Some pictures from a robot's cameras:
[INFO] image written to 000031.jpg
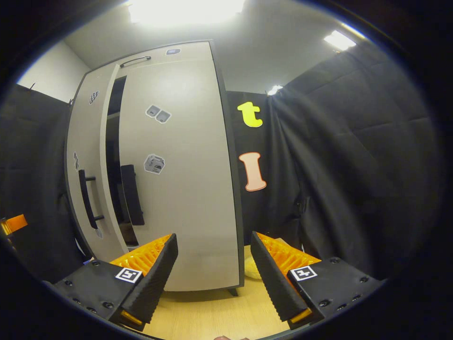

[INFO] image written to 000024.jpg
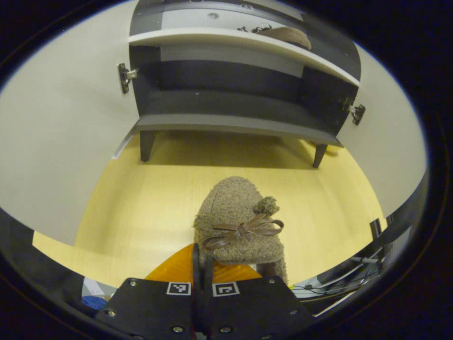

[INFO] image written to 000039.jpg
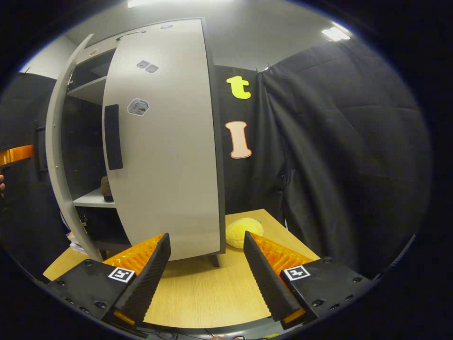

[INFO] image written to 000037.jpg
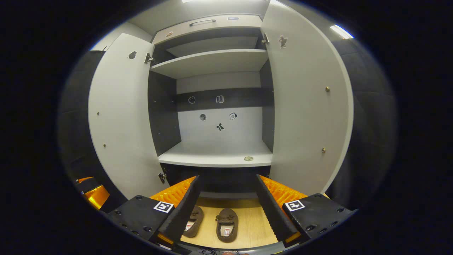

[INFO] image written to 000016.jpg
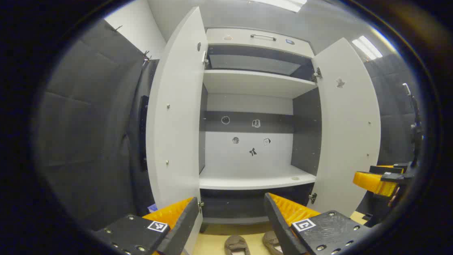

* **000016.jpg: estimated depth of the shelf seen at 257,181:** 42.1 cm
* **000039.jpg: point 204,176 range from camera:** 34.7 cm
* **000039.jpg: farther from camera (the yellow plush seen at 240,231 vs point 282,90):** point 282,90
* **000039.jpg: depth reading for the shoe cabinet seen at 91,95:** 31.6 cm
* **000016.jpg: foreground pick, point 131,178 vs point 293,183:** point 293,183
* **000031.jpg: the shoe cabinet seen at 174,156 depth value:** 30.3 cm
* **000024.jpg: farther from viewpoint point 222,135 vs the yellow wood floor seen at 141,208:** point 222,135
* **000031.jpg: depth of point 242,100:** 121.4 cm
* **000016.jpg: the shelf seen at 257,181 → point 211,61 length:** 73.2 cm
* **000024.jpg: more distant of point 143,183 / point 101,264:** point 143,183
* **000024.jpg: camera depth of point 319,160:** 28.4 cm
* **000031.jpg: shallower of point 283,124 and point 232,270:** point 232,270
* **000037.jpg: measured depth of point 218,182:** 51.1 cm
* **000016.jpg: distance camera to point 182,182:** 24.3 cm
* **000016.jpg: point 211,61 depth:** 66.6 cm
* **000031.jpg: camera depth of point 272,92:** 128.0 cm
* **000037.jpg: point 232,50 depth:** 32.1 cm
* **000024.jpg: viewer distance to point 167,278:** 6.4 cm
